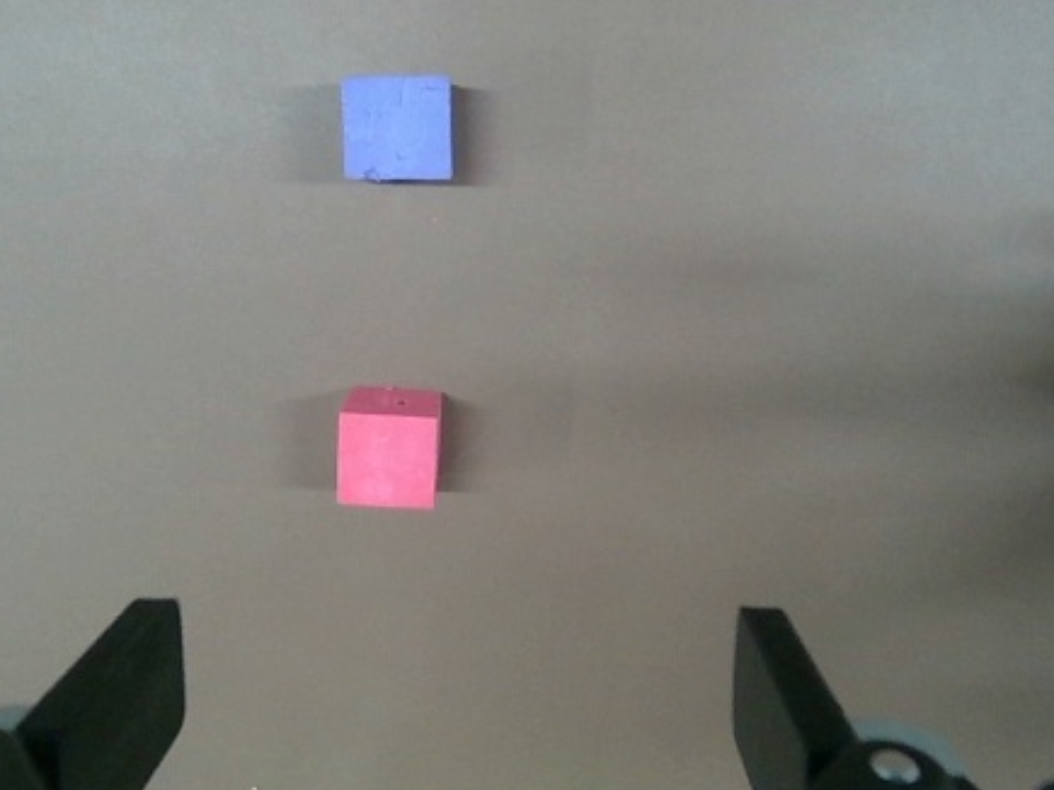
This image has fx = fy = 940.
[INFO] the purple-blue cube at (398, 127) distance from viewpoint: 0.539 metres
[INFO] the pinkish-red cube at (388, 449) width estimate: 0.065 metres
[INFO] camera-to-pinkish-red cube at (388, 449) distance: 0.571 metres
